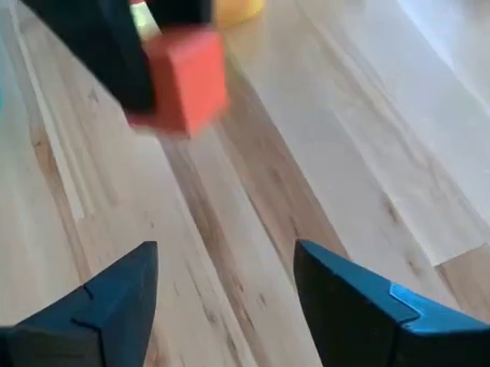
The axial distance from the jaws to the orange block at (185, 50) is 4.6 cm.
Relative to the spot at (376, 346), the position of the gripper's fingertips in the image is higher.
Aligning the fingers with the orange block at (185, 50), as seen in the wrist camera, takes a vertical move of 6.1 cm up.
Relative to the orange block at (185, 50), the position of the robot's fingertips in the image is lower.
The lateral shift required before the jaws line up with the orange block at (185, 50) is 1.4 cm to the left.
